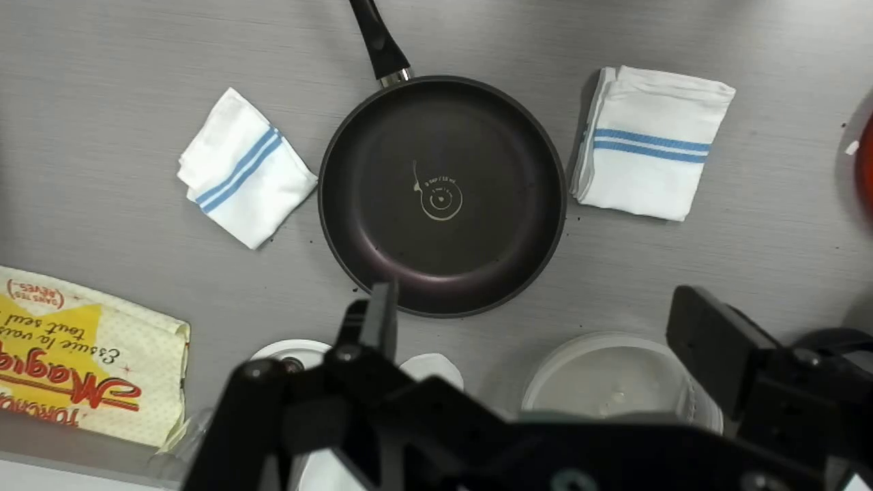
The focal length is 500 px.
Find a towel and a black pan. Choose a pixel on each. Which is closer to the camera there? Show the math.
Towel: pixel (656, 113), depth ≈ 60.1 cm
Black pan: pixel (444, 202), depth ≈ 67.1 cm
Depths: 60.1 < 67.1
Answer: towel
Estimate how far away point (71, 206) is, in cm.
74.9
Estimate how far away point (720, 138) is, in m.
0.624
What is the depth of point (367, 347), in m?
0.117
